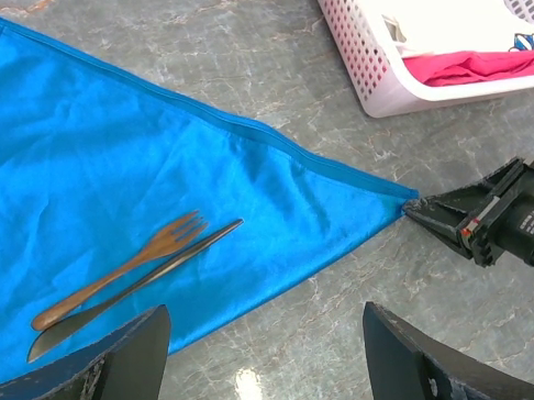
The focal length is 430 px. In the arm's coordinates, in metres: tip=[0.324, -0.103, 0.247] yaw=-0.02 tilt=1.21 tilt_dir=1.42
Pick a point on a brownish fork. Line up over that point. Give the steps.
Brownish fork: at (120, 271)
Going straight down, the gripper lands at: (175, 365)
Gap right in the picture ≈ -0.051 m
Gap up in the picture ≈ 0.074 m
Picture right, in the arm's axes = (cos(yaw), sin(yaw)) = (cos(-0.02), sin(-0.02)) = (1.000, -0.020)
Picture up, in the arm's axes = (-sin(yaw), cos(yaw)) = (0.020, 1.000)
Move = gap right · picture right + gap up · picture up = -0.051 · (1.000, -0.020) + 0.074 · (0.020, 1.000) = (-0.050, 0.075) m
New position = tip + move = (0.324, -0.103) + (-0.050, 0.075) = (0.274, -0.028) m
Length of the move = √((-0.050)² + 0.075²) = 0.090 m
Lined up already (within 0.02 m)? 0.090 ≥ 0.02, so no
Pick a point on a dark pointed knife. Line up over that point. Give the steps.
Dark pointed knife: at (137, 285)
Going straight down, the gripper lands at: (175, 365)
Gap right in the picture ≈ -0.036 m
Gap up in the picture ≈ 0.064 m
Picture right, in the arm's axes = (cos(yaw), sin(yaw)) = (cos(-0.02), sin(-0.02)) = (1.000, -0.020)
Picture up, in the arm's axes = (-sin(yaw), cos(yaw)) = (0.020, 1.000)
Move = gap right · picture right + gap up · picture up = -0.036 · (1.000, -0.020) + 0.064 · (0.020, 1.000) = (-0.035, 0.065) m
New position = tip + move = (0.324, -0.103) + (-0.035, 0.065) = (0.289, -0.038) m
Length of the move = √((-0.035)² + 0.065²) = 0.074 m
Lined up already (within 0.02 m)? 0.074 ≥ 0.02, so no
